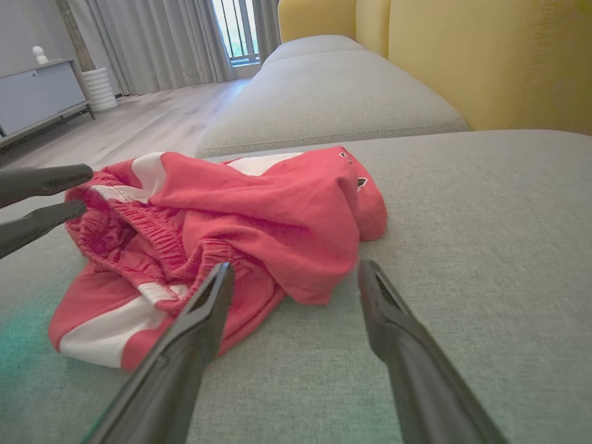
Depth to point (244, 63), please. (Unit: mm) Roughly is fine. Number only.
3571
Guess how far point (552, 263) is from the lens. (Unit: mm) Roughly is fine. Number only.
191
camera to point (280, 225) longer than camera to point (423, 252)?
No
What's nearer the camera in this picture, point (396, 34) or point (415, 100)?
point (415, 100)
